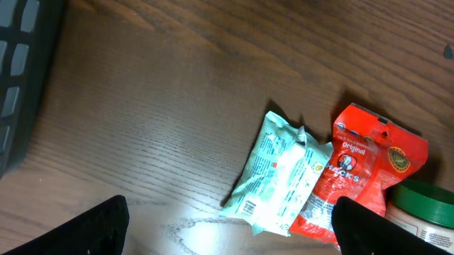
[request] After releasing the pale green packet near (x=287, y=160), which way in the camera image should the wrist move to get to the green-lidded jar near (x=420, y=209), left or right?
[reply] right
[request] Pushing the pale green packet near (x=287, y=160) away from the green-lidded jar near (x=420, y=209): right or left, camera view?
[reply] left
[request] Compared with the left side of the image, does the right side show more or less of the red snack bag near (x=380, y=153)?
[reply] more
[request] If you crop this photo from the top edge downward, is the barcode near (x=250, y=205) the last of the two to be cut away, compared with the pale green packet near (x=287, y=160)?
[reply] yes
